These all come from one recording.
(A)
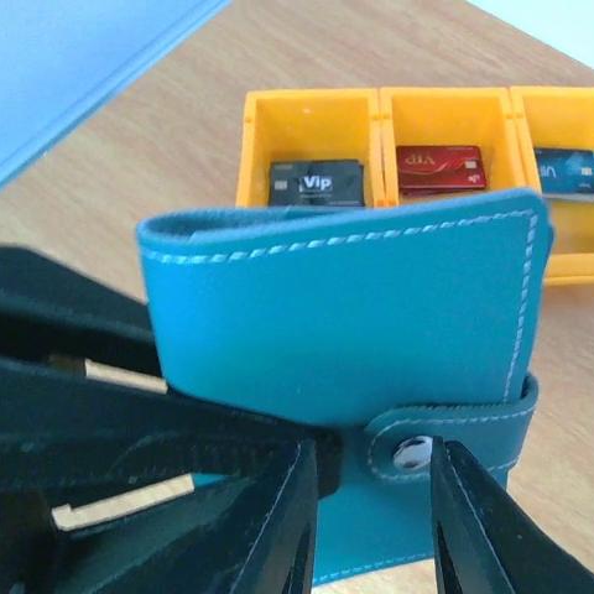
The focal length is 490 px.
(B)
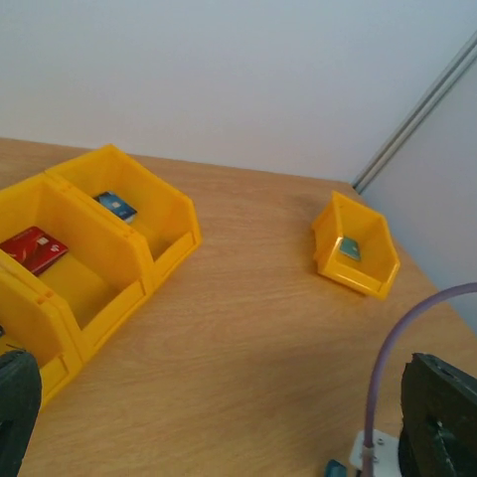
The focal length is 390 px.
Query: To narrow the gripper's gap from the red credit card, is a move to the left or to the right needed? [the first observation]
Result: Right
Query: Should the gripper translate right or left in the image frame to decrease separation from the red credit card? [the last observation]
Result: Left
